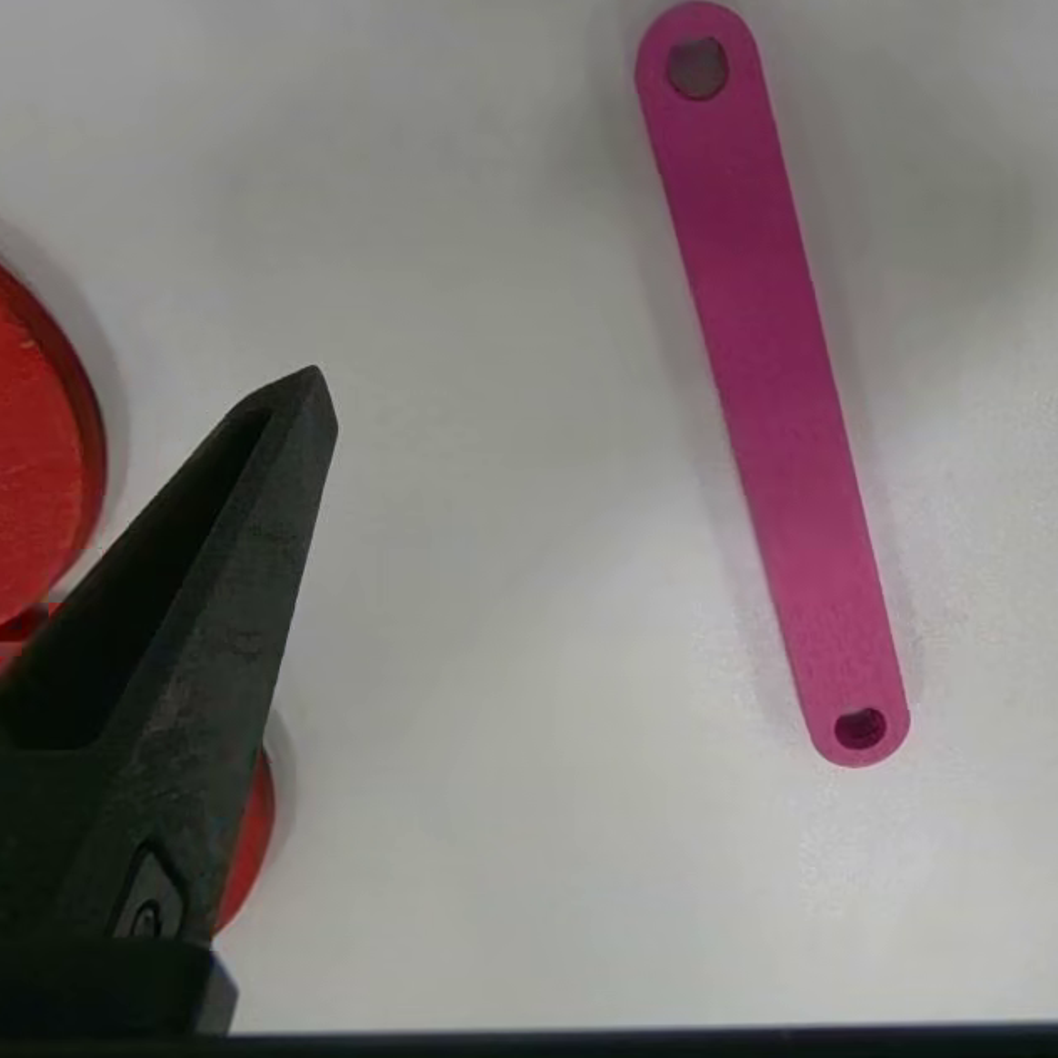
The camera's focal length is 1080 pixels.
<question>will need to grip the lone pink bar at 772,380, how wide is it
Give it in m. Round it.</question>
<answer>0.02 m</answer>
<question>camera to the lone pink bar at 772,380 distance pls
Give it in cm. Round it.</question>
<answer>17 cm</answer>
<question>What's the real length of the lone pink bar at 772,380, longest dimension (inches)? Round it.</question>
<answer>5 in</answer>
